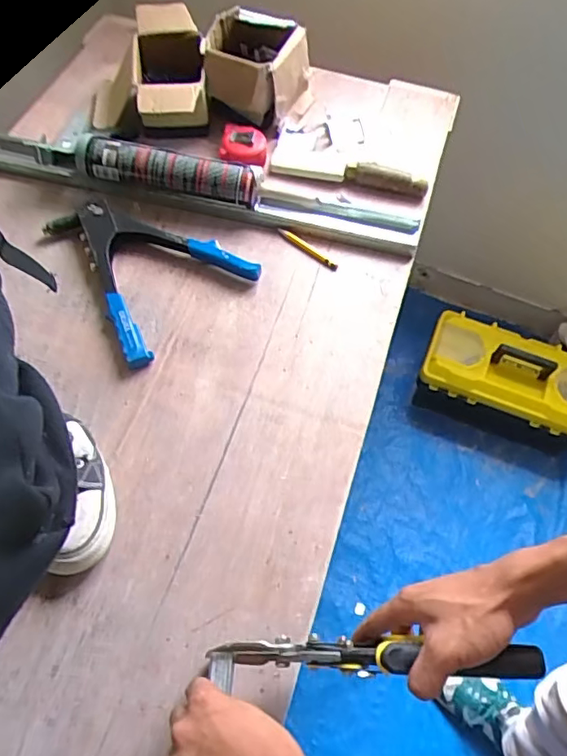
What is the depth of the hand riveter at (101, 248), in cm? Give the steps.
Edge pixels: (58, 217), (149, 364)
Physical size across the view ≈ 21.8 cm
Apparent size = √((149 - 58)² + (364 - 217)²) = 173 px
Focal length ≈ 570 px
Distance = focal length × physical size / apparent size = 570 × 21.8 / 173 = 71.8 cm
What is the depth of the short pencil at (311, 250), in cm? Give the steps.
Edge pixels: (278, 228), (336, 269)
Physical size across the view ≈ 9.4 cm
Apparent size = √((336 - 278)² + (269 - 228)²) = 71 px
Distance = focal length × physical size / apparent size = 570 × 9.4 / 71 = 75.5 cm
